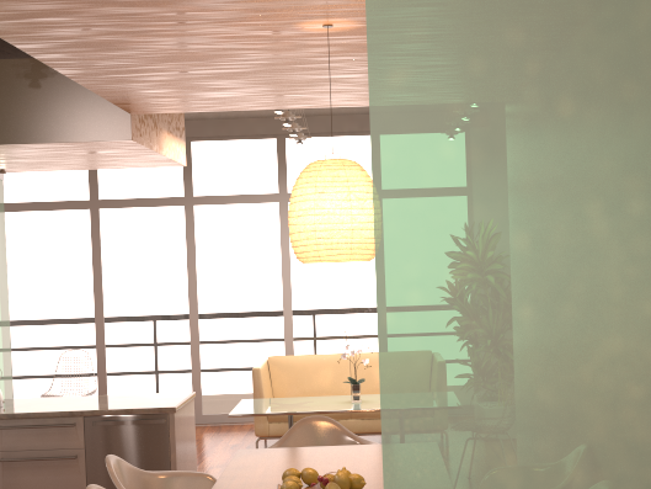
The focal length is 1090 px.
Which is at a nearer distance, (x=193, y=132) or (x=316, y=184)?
(x=316, y=184)

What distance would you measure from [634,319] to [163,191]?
33.3 feet

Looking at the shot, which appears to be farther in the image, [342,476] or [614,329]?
[342,476]

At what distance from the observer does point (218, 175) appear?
11859 millimetres

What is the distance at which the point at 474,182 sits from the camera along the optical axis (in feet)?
6.76

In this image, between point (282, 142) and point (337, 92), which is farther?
point (282, 142)

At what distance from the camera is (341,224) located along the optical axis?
180 inches

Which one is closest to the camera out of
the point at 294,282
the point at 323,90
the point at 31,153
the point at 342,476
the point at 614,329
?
the point at 614,329

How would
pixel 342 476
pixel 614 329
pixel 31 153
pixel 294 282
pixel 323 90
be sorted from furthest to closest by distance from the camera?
1. pixel 294 282
2. pixel 31 153
3. pixel 323 90
4. pixel 342 476
5. pixel 614 329

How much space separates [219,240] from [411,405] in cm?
988

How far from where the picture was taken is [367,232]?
4629 millimetres

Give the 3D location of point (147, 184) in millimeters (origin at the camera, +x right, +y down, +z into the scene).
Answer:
(-1919, -646, 11891)

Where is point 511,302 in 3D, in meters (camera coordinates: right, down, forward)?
(0.35, 0.11, 2.05)

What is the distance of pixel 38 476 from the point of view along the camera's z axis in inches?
265

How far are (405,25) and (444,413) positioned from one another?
74cm

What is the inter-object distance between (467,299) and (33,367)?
414 inches

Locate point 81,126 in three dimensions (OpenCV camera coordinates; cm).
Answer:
(-164, -79, 747)

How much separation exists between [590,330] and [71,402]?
563cm

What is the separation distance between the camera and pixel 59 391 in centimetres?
1191

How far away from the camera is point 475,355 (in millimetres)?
2057

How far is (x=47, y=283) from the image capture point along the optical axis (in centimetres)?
1193

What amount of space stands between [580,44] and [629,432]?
746 millimetres

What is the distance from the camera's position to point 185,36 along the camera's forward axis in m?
4.94
